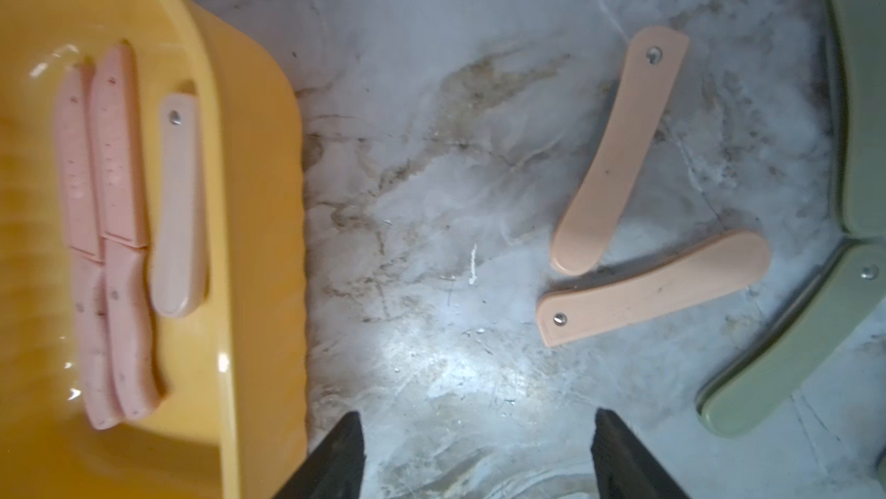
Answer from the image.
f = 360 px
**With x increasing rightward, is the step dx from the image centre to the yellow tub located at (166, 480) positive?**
No

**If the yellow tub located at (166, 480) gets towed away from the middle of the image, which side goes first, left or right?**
Left

